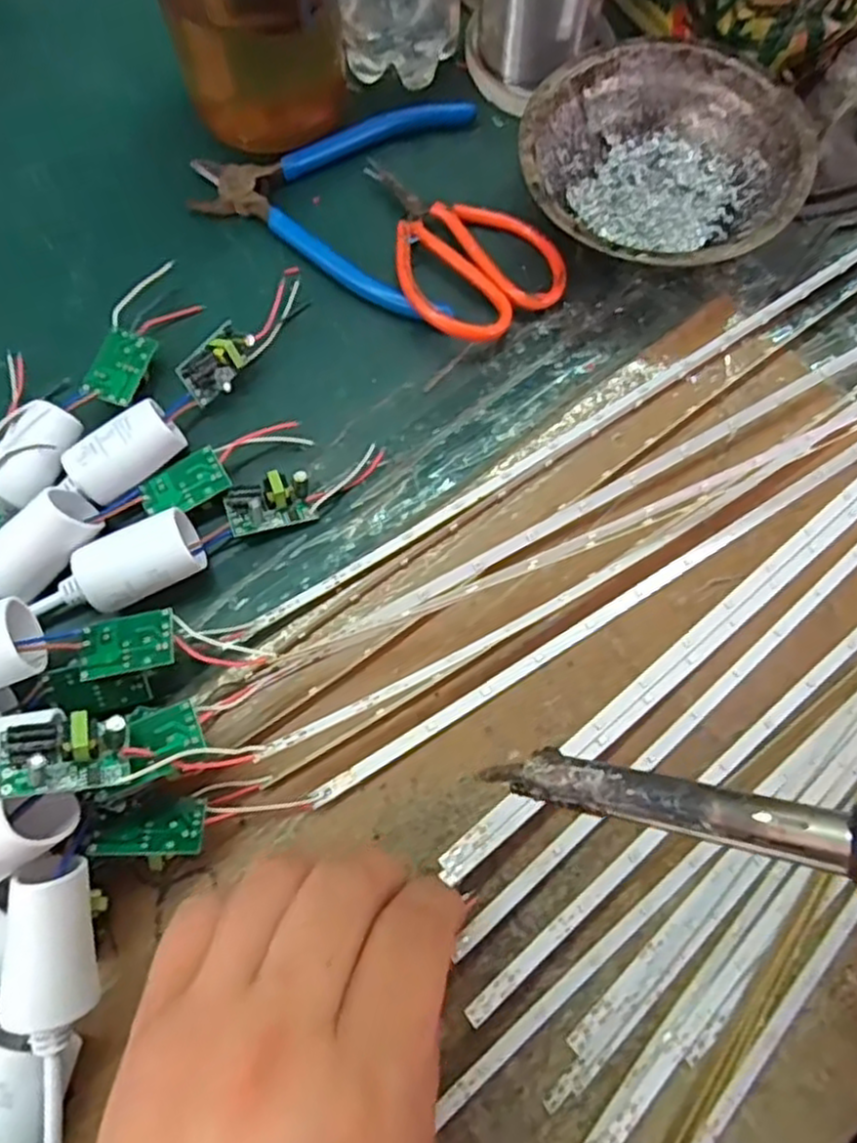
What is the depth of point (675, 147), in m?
0.32
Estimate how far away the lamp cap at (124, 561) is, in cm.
29.0
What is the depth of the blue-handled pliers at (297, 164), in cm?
35.8
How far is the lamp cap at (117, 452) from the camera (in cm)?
30.3
